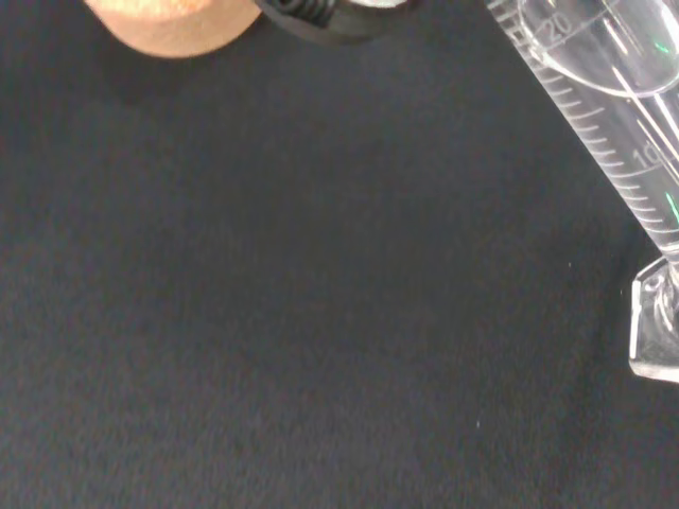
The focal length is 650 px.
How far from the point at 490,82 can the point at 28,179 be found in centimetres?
18.7

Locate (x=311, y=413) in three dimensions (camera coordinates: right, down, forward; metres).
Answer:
(-0.011, 0.057, 0.235)

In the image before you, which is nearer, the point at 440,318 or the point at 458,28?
the point at 440,318

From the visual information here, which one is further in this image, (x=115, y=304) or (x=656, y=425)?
(x=115, y=304)

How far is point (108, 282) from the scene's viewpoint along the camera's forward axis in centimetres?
25.0

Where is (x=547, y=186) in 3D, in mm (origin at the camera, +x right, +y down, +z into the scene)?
(77, -26, 243)

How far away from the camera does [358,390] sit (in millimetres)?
235

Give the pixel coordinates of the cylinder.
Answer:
(615, 127)

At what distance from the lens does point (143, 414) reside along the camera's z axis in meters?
0.240

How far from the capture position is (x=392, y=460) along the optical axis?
0.230 metres

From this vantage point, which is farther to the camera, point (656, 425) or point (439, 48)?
point (439, 48)

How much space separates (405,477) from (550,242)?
0.100 metres

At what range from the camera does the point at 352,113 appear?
10.04 inches

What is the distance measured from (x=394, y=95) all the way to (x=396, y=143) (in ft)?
0.065

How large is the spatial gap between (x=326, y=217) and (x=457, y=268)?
53 mm

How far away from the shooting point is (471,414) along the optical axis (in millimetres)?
230

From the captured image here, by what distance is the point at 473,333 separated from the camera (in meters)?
0.235

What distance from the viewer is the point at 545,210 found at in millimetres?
242
